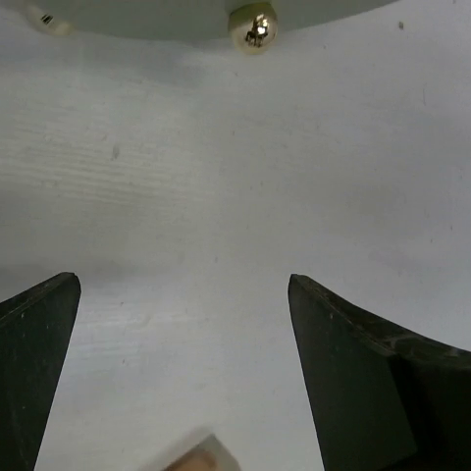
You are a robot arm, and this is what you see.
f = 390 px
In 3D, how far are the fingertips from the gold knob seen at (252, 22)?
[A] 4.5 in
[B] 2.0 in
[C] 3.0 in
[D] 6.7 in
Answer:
A
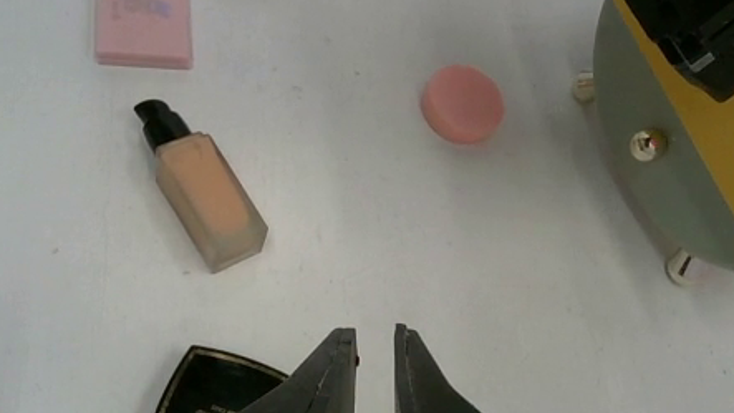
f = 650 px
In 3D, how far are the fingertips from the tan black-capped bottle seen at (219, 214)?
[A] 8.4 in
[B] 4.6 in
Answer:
A
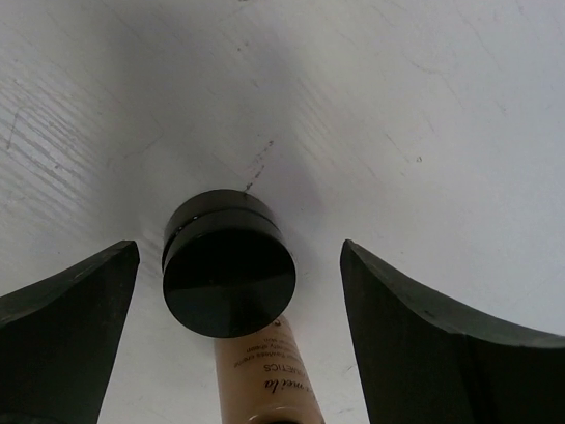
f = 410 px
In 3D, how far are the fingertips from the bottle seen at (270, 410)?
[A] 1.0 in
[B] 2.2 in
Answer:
B
